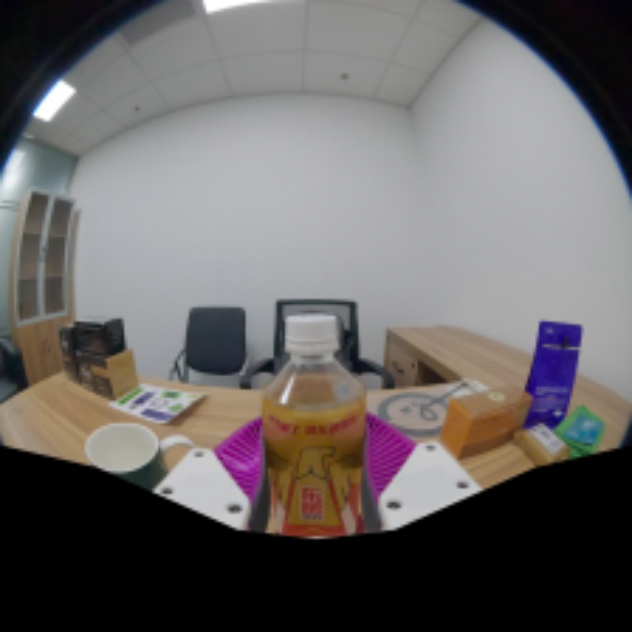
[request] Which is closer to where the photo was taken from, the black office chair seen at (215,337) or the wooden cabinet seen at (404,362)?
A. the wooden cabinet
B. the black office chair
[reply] A
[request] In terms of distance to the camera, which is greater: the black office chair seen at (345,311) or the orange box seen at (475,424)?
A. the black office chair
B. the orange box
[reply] A
